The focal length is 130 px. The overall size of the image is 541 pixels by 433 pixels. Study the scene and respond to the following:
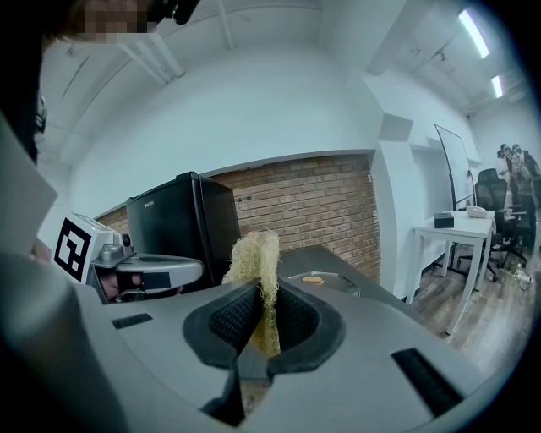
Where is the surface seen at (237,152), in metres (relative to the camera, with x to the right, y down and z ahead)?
(-0.223, -0.410, 0.813)

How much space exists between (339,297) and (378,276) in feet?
4.715

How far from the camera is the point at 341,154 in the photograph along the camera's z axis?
882 millimetres

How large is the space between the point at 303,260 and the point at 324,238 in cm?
34.0

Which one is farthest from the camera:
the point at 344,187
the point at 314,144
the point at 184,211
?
the point at 344,187

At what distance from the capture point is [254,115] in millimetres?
807

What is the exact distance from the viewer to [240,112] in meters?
0.807

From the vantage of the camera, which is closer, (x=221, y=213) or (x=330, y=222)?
(x=221, y=213)

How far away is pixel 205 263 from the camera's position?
0.377m

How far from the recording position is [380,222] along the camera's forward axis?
90.2 cm

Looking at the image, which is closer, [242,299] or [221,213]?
[242,299]

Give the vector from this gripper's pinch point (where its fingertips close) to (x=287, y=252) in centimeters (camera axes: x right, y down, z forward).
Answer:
(13.8, 23.7, 79.9)

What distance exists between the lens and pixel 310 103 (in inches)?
31.64

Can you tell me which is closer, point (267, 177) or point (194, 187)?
point (194, 187)

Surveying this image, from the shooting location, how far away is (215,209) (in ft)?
1.590

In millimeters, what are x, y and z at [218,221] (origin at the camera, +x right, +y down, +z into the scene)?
(-208, 34, 497)

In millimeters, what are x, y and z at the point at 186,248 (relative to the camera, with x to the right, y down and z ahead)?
(-280, 119, 378)

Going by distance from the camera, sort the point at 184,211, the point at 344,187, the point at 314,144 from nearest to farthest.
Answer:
1. the point at 184,211
2. the point at 314,144
3. the point at 344,187

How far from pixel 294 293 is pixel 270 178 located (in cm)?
93.6

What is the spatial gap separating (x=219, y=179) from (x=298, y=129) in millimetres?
708

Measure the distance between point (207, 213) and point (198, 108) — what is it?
1.026 m

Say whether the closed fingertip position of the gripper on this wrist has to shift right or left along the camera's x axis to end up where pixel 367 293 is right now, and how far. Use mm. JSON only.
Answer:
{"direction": "right", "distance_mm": 323}

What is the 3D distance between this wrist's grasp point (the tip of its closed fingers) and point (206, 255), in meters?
0.351

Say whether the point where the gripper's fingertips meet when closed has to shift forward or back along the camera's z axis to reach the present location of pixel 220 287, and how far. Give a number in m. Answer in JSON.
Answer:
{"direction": "back", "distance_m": 0.024}

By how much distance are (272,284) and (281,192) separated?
2.950 ft

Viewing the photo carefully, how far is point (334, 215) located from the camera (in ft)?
3.102

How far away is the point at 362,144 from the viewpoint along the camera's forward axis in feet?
2.639
